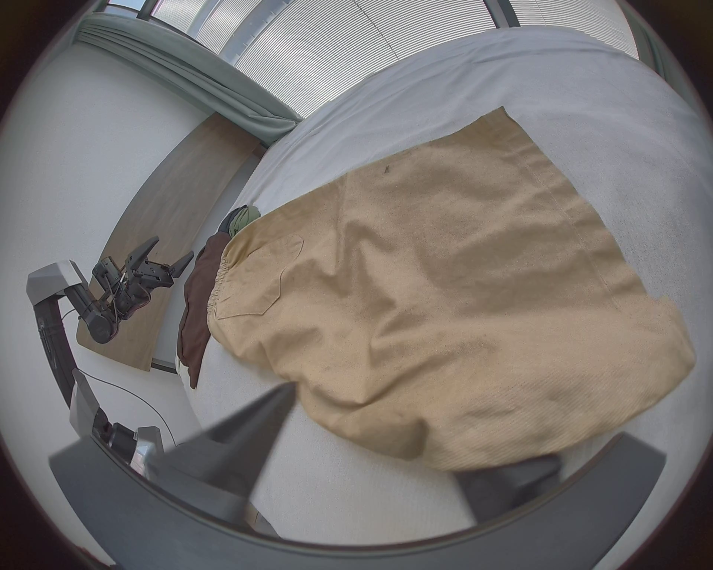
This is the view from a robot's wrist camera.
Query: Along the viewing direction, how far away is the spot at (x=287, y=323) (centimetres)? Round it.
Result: 16 centimetres.
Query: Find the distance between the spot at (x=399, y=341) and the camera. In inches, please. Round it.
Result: 5 inches.
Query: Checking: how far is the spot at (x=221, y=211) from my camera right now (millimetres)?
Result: 885 millimetres.
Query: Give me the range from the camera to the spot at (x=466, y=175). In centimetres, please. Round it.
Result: 13 centimetres.
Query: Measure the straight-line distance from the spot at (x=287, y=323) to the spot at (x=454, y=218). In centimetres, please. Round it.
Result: 16 centimetres.
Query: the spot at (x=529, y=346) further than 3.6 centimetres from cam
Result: Yes.
